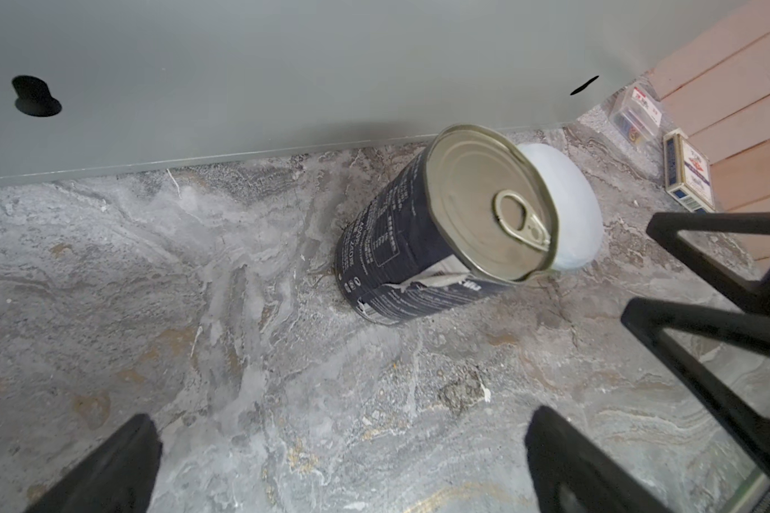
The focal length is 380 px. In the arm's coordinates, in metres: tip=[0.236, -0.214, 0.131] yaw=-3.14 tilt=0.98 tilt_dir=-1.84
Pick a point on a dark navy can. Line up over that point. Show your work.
Dark navy can: pixel (420, 243)
Going straight down, the gripper lands at: (249, 425)
Error right in the image ≈ 0.048 m
Error up in the image ≈ 0.066 m
Image right, in the arm's axes = (cos(yaw), sin(yaw)) = (cos(-3.14), sin(-3.14)) = (-1.000, -0.002)
Image up, in the arm's axes = (-sin(yaw), cos(yaw)) = (0.002, -1.000)
Move = error right × image right + error up × image up = 0.048 × (-1.000, -0.002) + 0.066 × (0.002, -1.000) = (-0.048, -0.066) m
New position = tip + move = (0.236, -0.214) + (-0.048, -0.066) = (0.188, -0.280) m
Distance to move = √((-0.048)² + (-0.066)²) = 0.082 m
Lined up already (within 0.02 m)? 0.082 ≥ 0.02, so no
